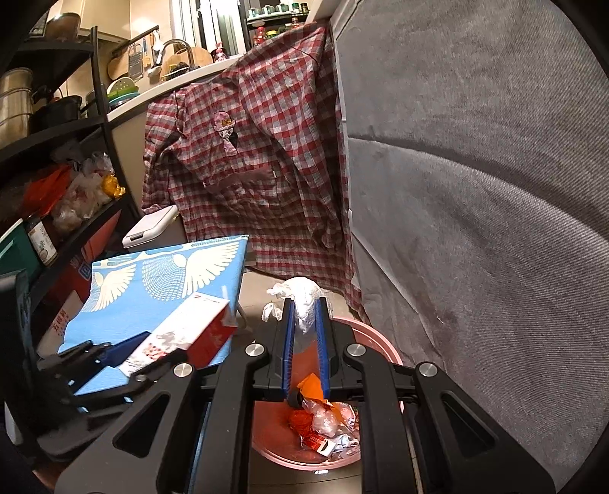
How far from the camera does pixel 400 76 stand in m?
0.163

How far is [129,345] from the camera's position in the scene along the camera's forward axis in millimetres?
146

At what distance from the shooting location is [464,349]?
0.148 metres

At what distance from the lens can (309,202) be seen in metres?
0.558

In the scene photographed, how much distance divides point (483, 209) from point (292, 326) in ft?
0.440

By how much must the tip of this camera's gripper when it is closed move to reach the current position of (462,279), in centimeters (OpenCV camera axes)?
(12.2, -1.3, 2.2)

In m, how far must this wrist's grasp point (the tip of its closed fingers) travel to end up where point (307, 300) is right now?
0.008

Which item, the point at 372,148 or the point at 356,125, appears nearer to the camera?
the point at 372,148

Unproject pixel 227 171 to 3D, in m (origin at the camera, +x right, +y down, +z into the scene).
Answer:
(-0.259, -0.260, 0.728)

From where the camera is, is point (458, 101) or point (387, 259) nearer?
point (458, 101)

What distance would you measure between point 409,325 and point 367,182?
0.221 m

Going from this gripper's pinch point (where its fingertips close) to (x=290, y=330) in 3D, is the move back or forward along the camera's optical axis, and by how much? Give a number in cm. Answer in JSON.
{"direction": "back", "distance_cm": 3.5}

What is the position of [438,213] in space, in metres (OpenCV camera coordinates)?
(0.114, -0.030, 0.175)

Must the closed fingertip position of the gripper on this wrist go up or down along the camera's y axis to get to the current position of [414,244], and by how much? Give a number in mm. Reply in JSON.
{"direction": "up", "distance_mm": 42}

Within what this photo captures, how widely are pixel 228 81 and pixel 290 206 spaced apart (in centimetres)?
43.6

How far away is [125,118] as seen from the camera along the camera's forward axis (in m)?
0.611

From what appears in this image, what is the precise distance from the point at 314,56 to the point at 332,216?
369mm

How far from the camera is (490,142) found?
0.093 metres

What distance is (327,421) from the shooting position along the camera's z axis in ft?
1.187

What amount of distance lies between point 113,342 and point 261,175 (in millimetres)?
570

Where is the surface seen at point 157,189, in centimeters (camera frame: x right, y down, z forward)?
(-58.3, -23.7, 77.3)

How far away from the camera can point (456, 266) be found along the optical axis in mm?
159

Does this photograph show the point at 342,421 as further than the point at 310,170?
No

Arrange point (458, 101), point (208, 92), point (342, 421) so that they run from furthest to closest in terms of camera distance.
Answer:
1. point (208, 92)
2. point (342, 421)
3. point (458, 101)

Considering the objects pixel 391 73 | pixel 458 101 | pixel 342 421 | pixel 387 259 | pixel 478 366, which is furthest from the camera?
pixel 342 421

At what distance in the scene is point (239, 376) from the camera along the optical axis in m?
0.065

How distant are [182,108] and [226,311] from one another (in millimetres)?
786
